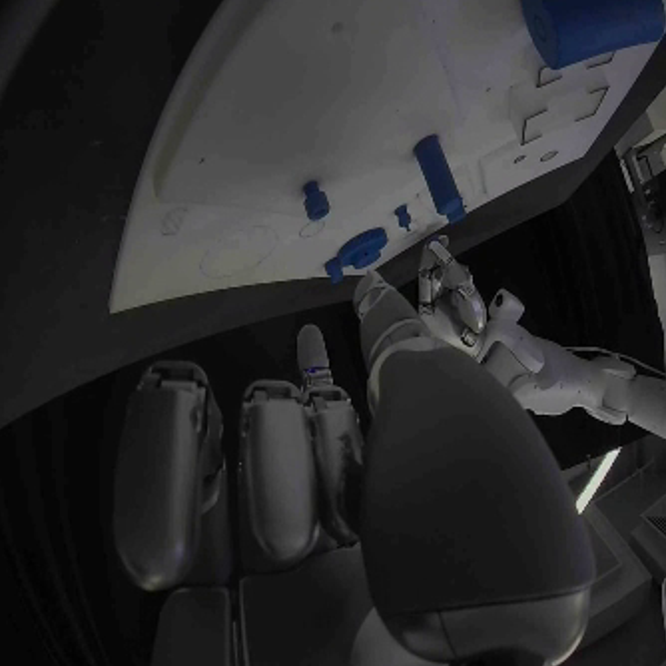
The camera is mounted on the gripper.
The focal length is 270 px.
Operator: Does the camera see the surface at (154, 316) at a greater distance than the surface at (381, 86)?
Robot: yes
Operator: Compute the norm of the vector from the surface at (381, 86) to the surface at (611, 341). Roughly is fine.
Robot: roughly 153 centimeters
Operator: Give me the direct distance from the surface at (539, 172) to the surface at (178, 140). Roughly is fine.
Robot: roughly 37 centimeters
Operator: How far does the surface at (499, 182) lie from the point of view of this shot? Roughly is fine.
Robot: roughly 26 centimeters
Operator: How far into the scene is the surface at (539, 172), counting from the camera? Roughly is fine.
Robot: roughly 26 centimeters
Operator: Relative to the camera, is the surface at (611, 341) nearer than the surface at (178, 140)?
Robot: no
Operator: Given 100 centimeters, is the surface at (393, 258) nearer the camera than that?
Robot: yes
